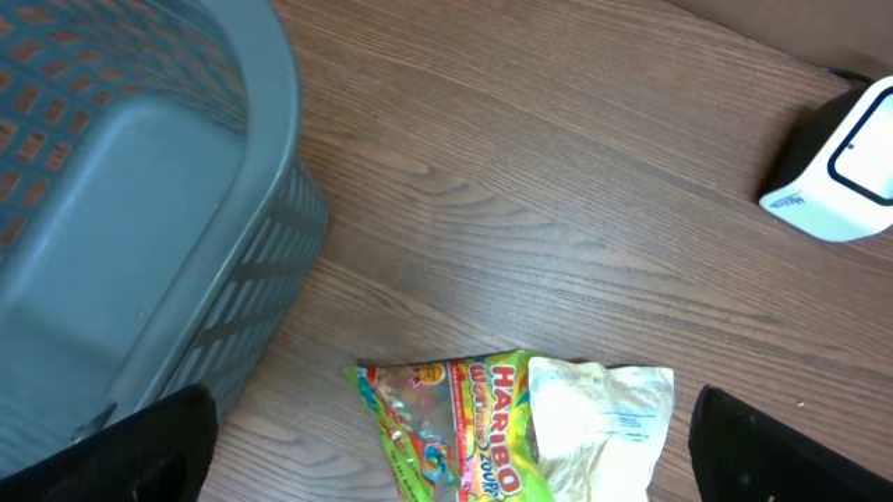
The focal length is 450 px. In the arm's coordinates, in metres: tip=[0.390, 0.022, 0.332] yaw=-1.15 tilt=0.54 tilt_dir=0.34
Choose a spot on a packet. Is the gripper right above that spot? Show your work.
Packet: pixel (448, 406)
Going straight down, the gripper lands at: (431, 316)
Gap right in the image ~ 0.015 m
Gap up in the image ~ -0.075 m
Image right, in the arm's axes = (cos(yaw), sin(yaw)) = (cos(-1.15), sin(-1.15)) = (0.408, -0.913)
Image up, in the arm's axes = (-sin(yaw), cos(yaw)) = (0.913, 0.408)
Move = gap right * image right + gap up * image up = 0.015 * (0.408, -0.913) + (-0.075) * (0.913, 0.408) = (-0.062, -0.044) m
Goal = tip + move = (0.390, 0.022) + (-0.062, -0.044) = (0.328, -0.022) m
Distance to move = sqrt((-0.062)**2 + (-0.044)**2) = 0.076 m
Lined up (within 0.02 m)? 0.076 >= 0.02, so no
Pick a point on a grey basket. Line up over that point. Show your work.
Grey basket: pixel (162, 208)
Going straight down, the gripper lands at: (431, 316)
Gap right in the image ~ -0.261 m
Gap up in the image ~ 0.100 m
Image right, in the arm's axes = (cos(yaw), sin(yaw)) = (cos(-1.15), sin(-1.15)) = (0.408, -0.913)
Image up, in the arm's axes = (-sin(yaw), cos(yaw)) = (0.913, 0.408)
Move = gap right * image right + gap up * image up = -0.261 * (0.408, -0.913) + 0.100 * (0.913, 0.408) = (-0.015, 0.279) m
Goal = tip + move = (0.390, 0.022) + (-0.015, 0.279) = (0.375, 0.301) m
Distance to move = sqrt((-0.015)**2 + 0.279**2) = 0.279 m
Lined up before the move (within 0.02 m)? 0.279 >= 0.02, so no
